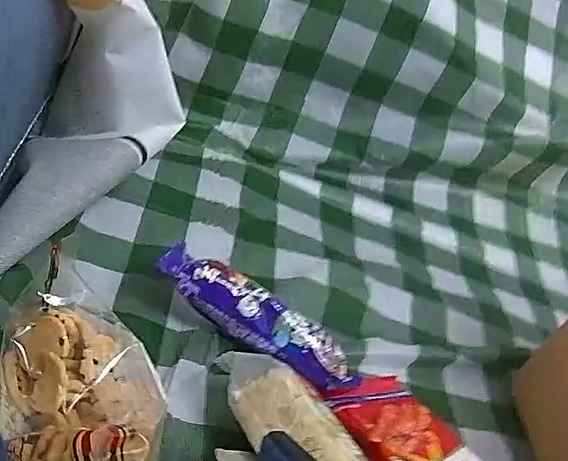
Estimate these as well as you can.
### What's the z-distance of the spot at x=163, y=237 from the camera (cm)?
About 35.1 centimetres

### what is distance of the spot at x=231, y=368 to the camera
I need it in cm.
About 24.4 centimetres

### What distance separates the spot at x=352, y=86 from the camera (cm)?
About 49.6 centimetres

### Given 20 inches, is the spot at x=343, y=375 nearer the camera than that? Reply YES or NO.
YES

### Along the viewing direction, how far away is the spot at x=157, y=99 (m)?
About 0.351 metres

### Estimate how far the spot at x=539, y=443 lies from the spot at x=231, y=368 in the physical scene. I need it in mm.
About 204 millimetres

